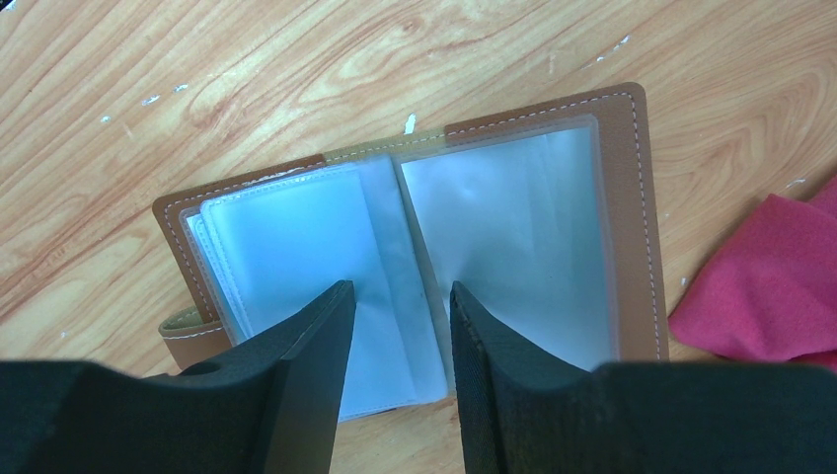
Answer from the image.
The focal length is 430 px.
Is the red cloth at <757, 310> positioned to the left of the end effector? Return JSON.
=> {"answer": false}
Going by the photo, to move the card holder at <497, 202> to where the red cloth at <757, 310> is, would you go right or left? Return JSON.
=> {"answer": "right"}
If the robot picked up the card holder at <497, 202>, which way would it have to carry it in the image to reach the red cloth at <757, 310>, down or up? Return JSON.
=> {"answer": "down"}
